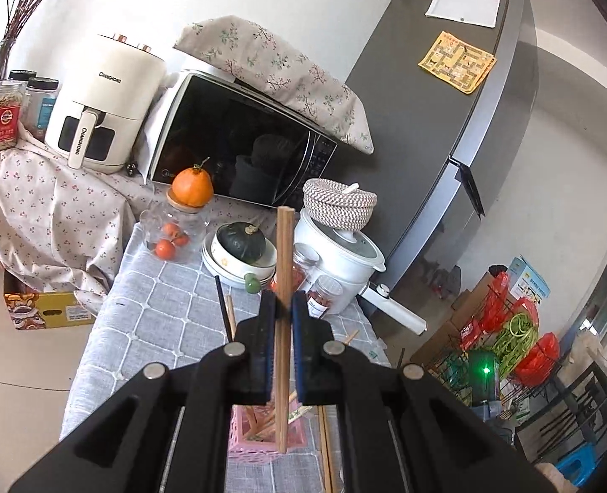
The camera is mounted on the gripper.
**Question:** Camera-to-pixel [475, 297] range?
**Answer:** approximately 986 millimeters

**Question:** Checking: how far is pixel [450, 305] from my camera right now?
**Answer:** approximately 2460 millimeters

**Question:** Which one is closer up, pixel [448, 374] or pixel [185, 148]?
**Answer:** pixel [185, 148]

